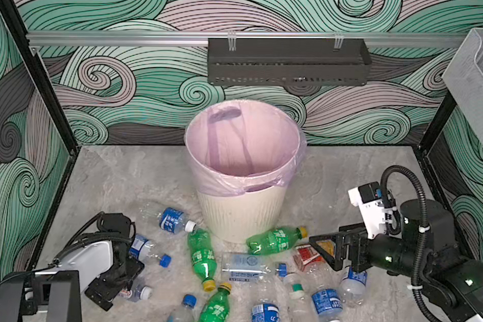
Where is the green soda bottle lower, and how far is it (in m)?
(213, 318), 0.816 m
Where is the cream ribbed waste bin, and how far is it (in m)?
(233, 219), 0.905 m
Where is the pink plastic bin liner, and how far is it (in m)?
(234, 147), 1.023 m
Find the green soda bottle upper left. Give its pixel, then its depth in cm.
(198, 238), 98.3 cm
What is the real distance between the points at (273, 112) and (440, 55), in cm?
51.9
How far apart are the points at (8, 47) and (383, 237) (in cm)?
97.3
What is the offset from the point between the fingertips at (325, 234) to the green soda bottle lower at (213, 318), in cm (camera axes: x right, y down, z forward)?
-22.1, 20.0, 10.1
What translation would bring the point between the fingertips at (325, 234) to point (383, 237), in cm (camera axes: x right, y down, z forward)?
7.2, -1.0, -9.6
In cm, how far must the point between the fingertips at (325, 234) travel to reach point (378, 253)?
12.2
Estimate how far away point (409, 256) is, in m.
0.57
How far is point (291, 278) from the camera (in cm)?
91.3
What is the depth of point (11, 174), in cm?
94.9
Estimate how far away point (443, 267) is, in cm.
53.5
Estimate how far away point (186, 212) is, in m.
1.06
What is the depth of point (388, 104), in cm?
116.3
